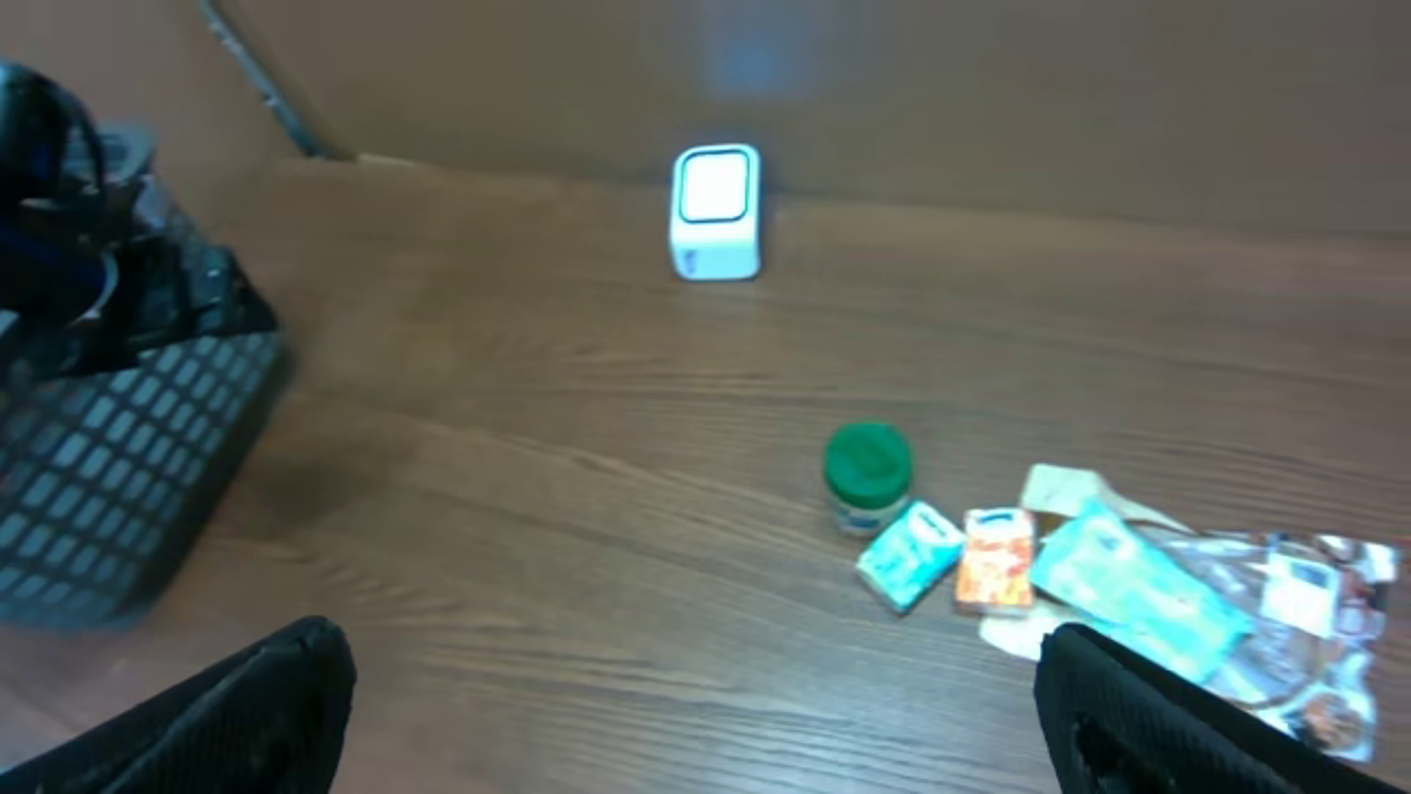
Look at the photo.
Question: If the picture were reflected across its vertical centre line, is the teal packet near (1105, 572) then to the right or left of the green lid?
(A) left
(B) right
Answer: A

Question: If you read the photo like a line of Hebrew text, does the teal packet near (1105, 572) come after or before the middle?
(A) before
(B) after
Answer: A

